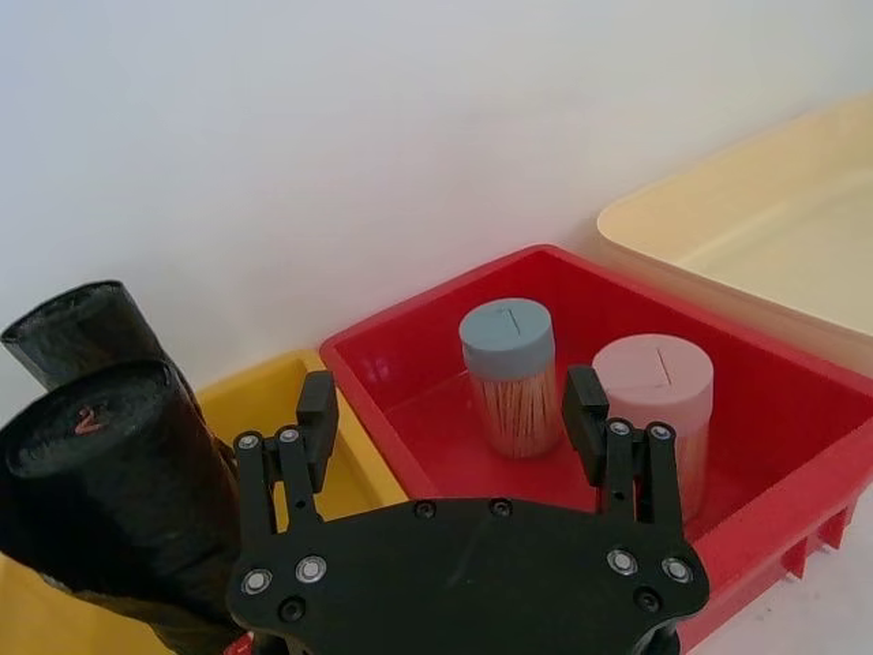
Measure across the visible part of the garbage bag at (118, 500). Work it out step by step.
Actual size ≈ 7.3 cm
Edge pixels: (115, 365), (122, 615)
Size in the image = sqrt((122 - 115)^2 + (615 - 365)^2) = 250 px
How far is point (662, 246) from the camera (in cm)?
44.6
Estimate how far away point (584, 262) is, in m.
0.354
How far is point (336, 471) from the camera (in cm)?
32.2
